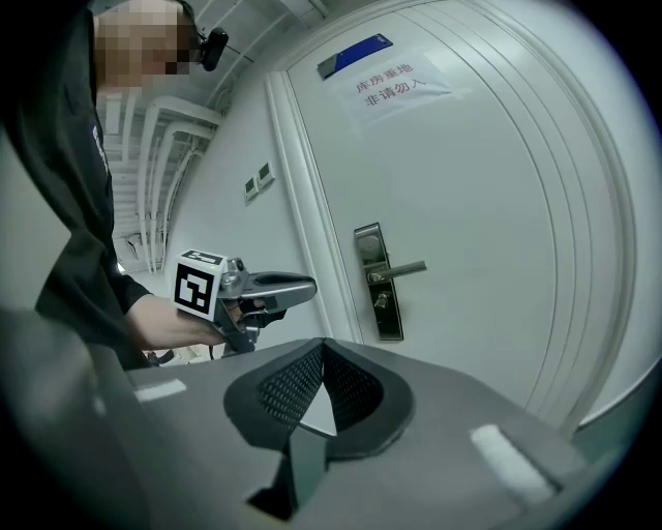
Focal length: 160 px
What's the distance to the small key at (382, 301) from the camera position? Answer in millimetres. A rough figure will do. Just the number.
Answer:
413
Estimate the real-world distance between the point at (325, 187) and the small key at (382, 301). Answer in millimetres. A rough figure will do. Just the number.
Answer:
377
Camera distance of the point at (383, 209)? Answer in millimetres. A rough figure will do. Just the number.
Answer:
385
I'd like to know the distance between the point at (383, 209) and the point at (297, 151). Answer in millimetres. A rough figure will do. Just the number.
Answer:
363
